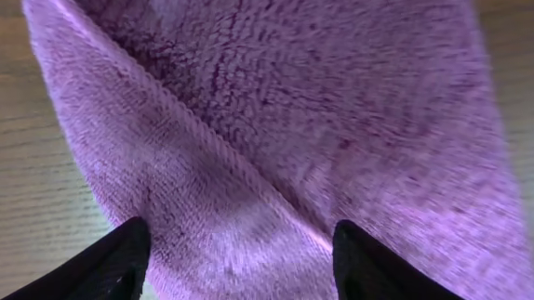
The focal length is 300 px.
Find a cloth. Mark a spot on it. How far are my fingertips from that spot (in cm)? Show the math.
Where the fingertips would meet: pixel (238, 242), depth ≈ 9.5 cm
Cloth: pixel (298, 86), depth ≈ 11.0 cm
Ahead = object depth - fingertip depth = 11.0 - 9.5 = 1.5 cm
Right of the fingertips ≈ 2.2 cm
Down from the fingertips ≈ -5.1 cm
Total distance = √(ahead² + right² + down²) = √(1.5² + 2.2² + (-5.1)²) = 5.8 cm
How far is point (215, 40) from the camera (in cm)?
10.6
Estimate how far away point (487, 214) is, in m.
0.124
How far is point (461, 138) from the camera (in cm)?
11.6
